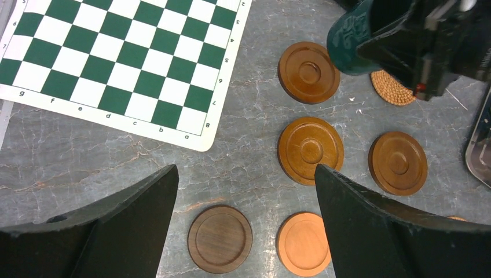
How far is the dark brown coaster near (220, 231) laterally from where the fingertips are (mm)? 37 mm to the left
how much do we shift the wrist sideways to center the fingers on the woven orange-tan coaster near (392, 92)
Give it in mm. 263 mm to the right
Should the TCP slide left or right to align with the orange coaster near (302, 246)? Right
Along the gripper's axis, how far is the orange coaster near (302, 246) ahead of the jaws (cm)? 3.2 cm
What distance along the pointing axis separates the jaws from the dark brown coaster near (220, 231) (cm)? 4.2 cm
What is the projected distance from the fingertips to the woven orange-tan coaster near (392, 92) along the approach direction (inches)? 10.7 in
